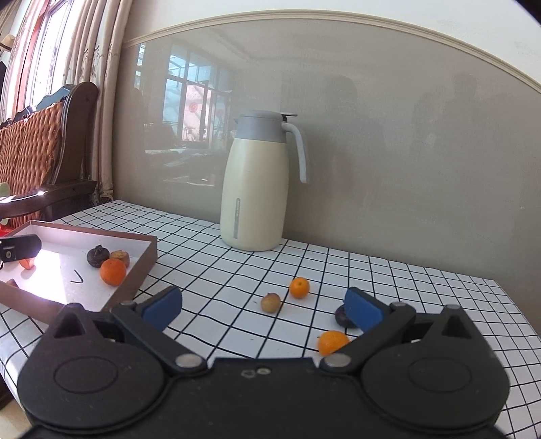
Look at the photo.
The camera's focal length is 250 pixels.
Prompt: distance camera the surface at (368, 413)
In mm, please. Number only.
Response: 39

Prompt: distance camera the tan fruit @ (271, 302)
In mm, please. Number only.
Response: 325

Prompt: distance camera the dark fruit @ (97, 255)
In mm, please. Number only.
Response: 351

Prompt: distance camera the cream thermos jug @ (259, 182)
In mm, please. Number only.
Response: 461

